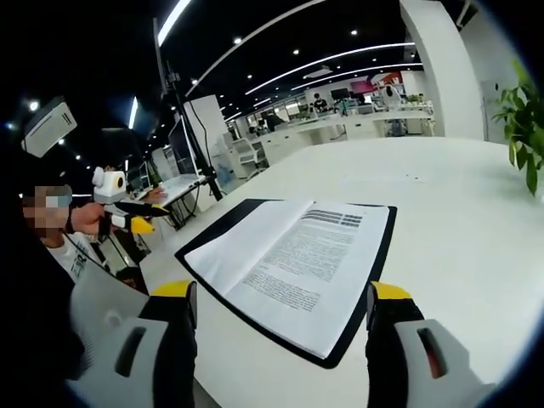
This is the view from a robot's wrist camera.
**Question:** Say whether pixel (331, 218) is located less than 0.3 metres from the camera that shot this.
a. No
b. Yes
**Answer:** a

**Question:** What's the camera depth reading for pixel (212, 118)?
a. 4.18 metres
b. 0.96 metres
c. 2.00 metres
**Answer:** a

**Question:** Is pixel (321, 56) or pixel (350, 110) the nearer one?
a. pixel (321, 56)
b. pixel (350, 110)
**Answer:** a

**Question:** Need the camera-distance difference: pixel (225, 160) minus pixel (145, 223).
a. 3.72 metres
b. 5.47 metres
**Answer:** a

